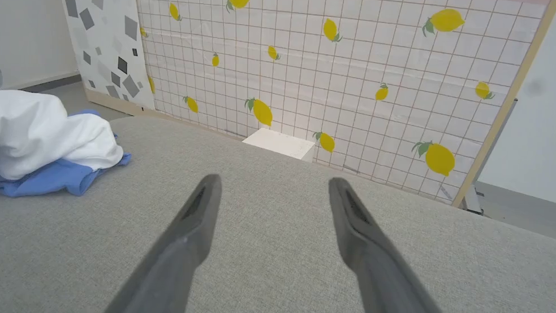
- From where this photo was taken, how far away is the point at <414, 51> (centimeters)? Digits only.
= 75.2
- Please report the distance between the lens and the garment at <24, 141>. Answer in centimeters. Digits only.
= 30.6
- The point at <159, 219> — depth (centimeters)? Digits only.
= 30.5
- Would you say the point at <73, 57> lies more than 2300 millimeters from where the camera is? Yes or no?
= No.
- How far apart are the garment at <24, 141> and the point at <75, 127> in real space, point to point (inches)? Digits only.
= 2.2
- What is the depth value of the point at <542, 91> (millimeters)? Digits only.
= 811
